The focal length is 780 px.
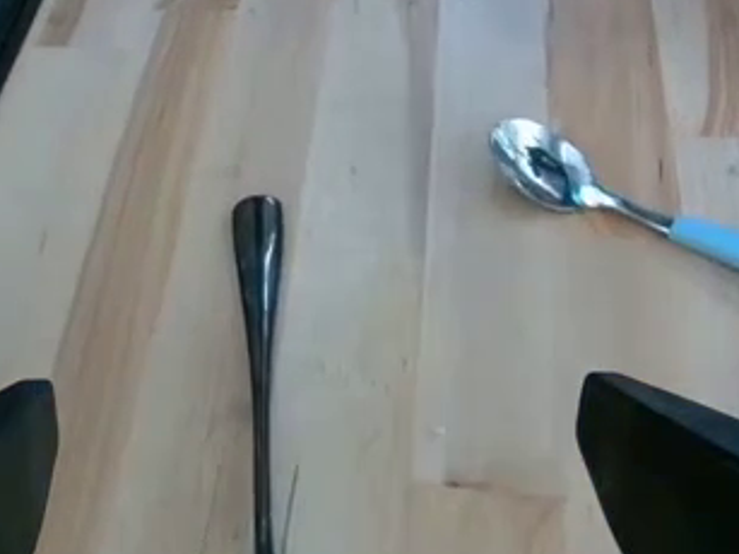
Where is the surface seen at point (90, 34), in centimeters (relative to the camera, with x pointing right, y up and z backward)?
(-12.7, 11.0, -34.4)

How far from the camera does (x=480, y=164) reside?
11.83 inches

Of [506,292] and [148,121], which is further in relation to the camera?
[148,121]

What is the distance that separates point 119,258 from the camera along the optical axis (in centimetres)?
28.0

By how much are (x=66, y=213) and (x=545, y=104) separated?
190 millimetres

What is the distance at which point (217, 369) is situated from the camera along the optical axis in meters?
0.256

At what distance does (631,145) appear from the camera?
0.304 m

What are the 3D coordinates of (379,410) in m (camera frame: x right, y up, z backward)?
(0.002, -0.042, -0.249)

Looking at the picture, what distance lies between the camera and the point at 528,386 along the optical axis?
9.96 inches

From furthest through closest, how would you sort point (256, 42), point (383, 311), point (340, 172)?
point (256, 42) > point (340, 172) > point (383, 311)

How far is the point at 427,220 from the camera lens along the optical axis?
28.7 centimetres

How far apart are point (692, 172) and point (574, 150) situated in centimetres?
4.5

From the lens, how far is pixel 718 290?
271 mm

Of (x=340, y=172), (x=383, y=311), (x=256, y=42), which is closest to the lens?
(x=383, y=311)

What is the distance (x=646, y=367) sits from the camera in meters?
0.257

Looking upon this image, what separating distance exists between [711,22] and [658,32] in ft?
0.070

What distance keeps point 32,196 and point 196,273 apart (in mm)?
79

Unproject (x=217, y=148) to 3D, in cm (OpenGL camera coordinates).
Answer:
(-6.1, 5.1, -30.7)

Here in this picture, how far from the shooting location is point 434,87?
1.054 ft

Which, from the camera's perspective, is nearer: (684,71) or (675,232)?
(675,232)

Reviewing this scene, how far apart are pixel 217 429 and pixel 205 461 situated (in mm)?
11

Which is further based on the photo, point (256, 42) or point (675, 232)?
point (256, 42)
